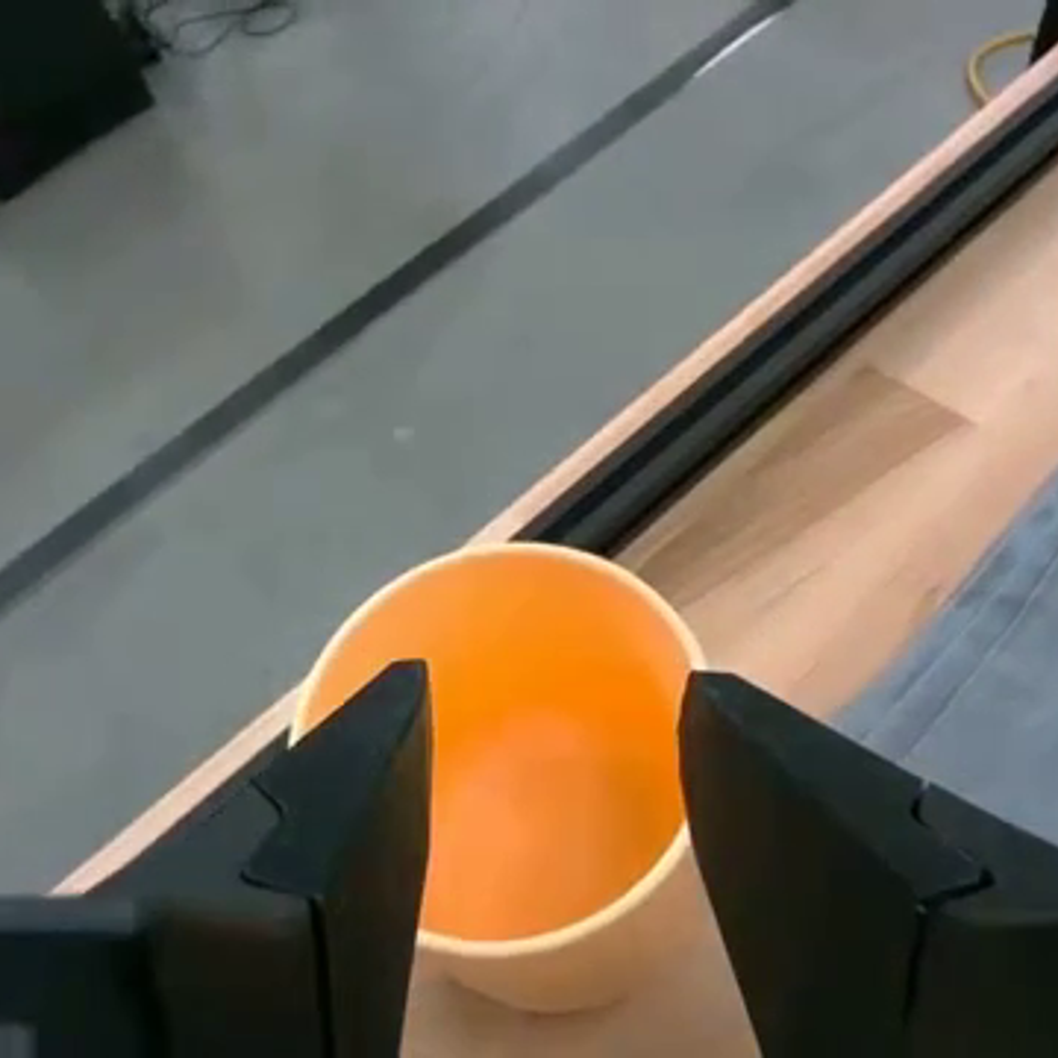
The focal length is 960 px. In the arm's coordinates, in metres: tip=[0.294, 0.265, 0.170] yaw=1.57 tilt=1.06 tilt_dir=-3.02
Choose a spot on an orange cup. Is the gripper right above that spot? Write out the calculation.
Orange cup: at (506, 768)
Spot straight below the gripper: (659, 1034)
Error right in the picture ~ -0.034 m
Error up in the picture ~ 0.071 m
Picture right, in the arm's axes = (cos(yaw), sin(yaw)) = (cos(1.57), sin(1.57)) = (0.001, 1.000)
Picture up, in the arm's axes = (-sin(yaw), cos(yaw)) = (-1.000, 0.001)
Move = error right * picture right + error up * picture up = -0.034 * (0.001, 1.000) + 0.071 * (-1.000, 0.001) = (-0.071, -0.034) m
Target = tip + move = (0.294, 0.265) + (-0.071, -0.034) = (0.223, 0.231) m
Length of the move = sqrt((-0.071)**2 + (-0.034)**2) = 0.079 m
Lined up (within 0.02 m)? 0.079 >= 0.02, so no
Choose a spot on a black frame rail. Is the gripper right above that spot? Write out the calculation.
Black frame rail: at (903, 239)
Spot straight below the gripper: (659, 1034)
Error right in the picture ~ 0.130 m
Error up in the picture ~ 0.266 m
Picture right, in the arm's axes = (cos(yaw), sin(yaw)) = (cos(1.57), sin(1.57)) = (0.001, 1.000)
Picture up, in the arm's axes = (-sin(yaw), cos(yaw)) = (-1.000, 0.001)
Move = error right * picture right + error up * picture up = 0.130 * (0.001, 1.000) + 0.266 * (-1.000, 0.001) = (-0.266, 0.130) m
Target = tip + move = (0.294, 0.265) + (-0.266, 0.130) = (0.028, 0.395) m
Length of the move = sqrt((-0.266)**2 + 0.130**2) = 0.296 m
Lined up (within 0.02 m)? 0.296 >= 0.02, so no
